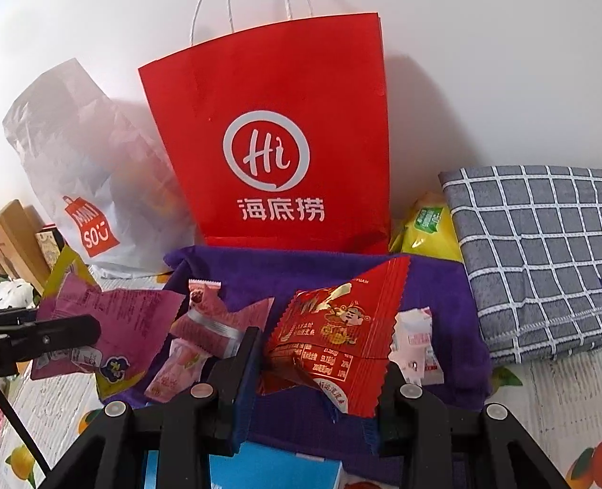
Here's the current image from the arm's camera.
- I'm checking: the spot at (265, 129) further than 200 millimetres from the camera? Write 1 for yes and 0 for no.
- 1
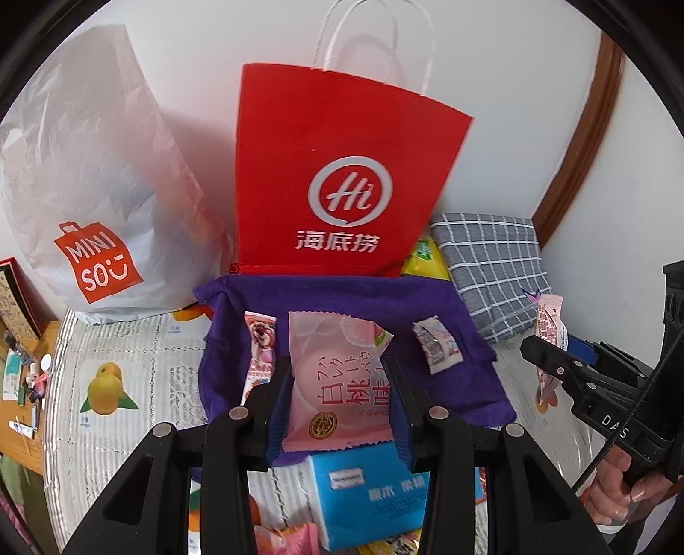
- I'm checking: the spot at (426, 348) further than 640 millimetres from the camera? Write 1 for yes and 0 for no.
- 0
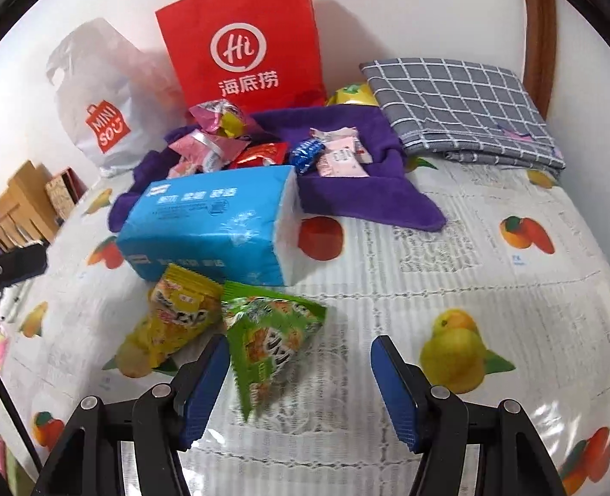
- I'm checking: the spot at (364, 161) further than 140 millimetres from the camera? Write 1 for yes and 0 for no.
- 1
